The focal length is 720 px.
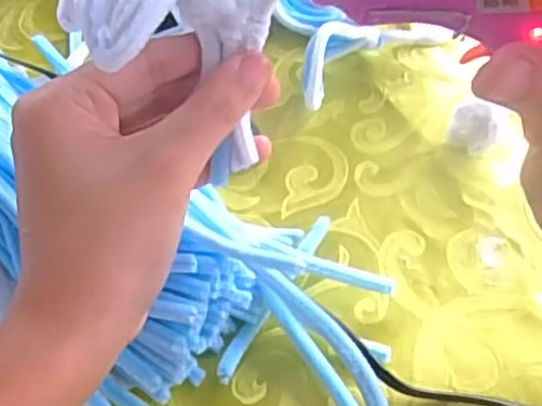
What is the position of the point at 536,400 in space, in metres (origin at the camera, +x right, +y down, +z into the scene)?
(0.097, 0.073, 0.276)

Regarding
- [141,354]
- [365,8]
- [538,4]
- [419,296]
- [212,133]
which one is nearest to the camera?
[538,4]

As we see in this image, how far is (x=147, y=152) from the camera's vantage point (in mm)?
233

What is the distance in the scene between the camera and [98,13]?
20.7 cm

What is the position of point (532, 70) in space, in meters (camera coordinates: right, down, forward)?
(0.063, -0.032, 0.180)

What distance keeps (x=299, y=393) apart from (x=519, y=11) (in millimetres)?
161

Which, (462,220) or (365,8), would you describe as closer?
(365,8)

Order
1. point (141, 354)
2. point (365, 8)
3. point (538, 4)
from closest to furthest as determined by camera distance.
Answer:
1. point (538, 4)
2. point (365, 8)
3. point (141, 354)

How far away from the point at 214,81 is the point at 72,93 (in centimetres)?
4.9

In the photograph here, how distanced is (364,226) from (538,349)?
90 mm

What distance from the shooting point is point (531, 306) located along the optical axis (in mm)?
302

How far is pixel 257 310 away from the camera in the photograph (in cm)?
30.2

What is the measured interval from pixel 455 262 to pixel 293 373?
0.087 meters

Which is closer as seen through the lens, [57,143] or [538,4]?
[538,4]

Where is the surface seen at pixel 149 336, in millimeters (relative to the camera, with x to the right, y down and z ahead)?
(-47, 51, 274)

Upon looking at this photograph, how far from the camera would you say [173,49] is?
0.823ft

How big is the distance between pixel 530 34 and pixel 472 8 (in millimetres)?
16

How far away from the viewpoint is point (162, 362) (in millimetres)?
273

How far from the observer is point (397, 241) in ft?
1.083

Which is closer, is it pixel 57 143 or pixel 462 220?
pixel 57 143

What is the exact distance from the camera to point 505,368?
0.928ft

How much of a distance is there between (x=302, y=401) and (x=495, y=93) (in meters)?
0.148

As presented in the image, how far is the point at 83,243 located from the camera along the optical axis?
220 millimetres
